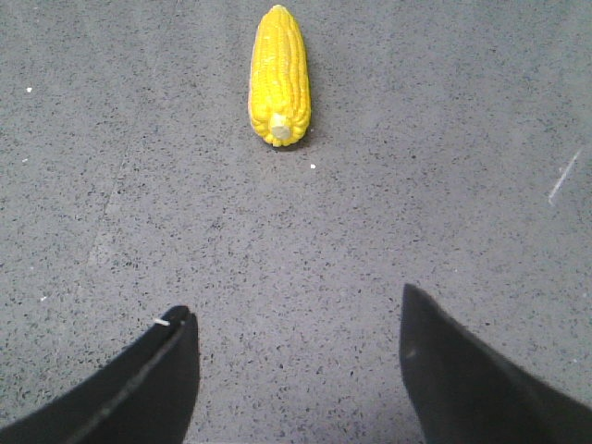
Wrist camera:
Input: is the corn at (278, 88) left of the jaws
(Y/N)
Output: Y
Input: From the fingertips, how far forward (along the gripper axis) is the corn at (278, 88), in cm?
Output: 26.4 cm
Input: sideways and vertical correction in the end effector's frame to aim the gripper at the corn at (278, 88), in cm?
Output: 1.6 cm left / 3.6 cm up
